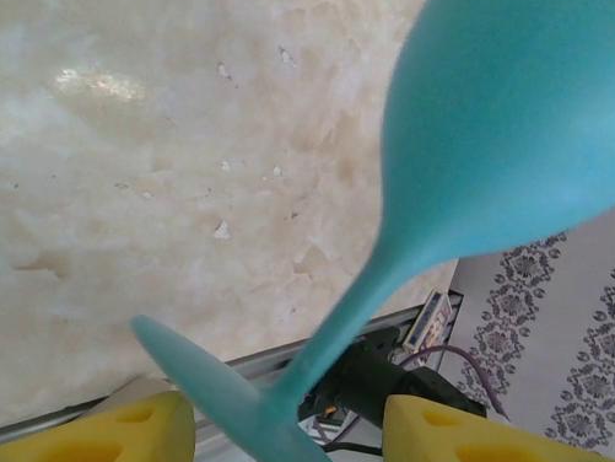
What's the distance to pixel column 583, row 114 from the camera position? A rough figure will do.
11 cm
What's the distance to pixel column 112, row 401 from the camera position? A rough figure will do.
27 cm
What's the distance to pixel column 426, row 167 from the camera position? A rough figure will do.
11 cm
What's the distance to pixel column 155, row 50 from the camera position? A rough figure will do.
23 cm
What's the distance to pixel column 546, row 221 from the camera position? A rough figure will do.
12 cm
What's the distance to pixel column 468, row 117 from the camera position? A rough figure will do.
11 cm
